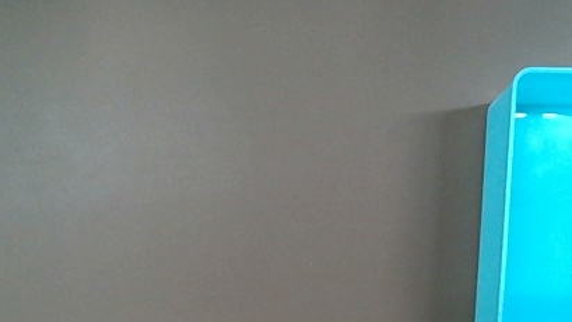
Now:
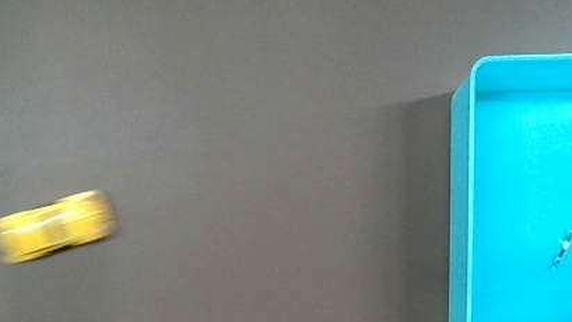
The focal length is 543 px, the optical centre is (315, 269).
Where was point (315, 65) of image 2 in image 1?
[360, 71]
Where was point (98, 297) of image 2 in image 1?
[137, 282]
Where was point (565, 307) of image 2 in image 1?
out of view
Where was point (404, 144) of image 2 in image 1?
[441, 151]
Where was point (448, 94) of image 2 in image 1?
[484, 105]
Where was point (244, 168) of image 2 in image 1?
[286, 165]
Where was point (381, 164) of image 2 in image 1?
[417, 168]
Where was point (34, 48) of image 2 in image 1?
[94, 41]
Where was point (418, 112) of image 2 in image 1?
[456, 121]
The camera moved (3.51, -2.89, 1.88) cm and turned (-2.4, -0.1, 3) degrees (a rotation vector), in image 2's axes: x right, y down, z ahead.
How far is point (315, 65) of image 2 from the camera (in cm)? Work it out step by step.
Same point in image 1: (360, 71)
Lens distortion: small
With the camera's turn undone = (360, 71) rotated by (2.4, 0.1, -3) degrees = (351, 43)
Disparity in x = 351 − 315 = 36 px
Pixels from centre = 351 − 315 = 36 px
Depth = (focal length × move right − pixels from centre × move ahead) / disparity = (543 × 3.51 − 36 × 1.88) / 36 = (1905.93 − 67.68) / 36 = 1838.25 / 36 = 51.1 cm
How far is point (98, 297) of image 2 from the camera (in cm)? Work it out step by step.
Same point in image 1: (137, 282)
Lens distortion: small
With the camera's turn undone = (137, 282) rotated by (2.4, 0.1, -3) degrees = (138, 269)
Disparity in x = 138 − 98 = 40 px
Pixels from centre = 138 − 315 = -177 px
Depth = (focal length × move right − pixels from centre × move ahead) / disparity = (543 × 3.51 − (-177) × 1.88) / 40 = (1905.93 − (-332.76)) / 40 = 2238.69 / 40 = 56.0 cm
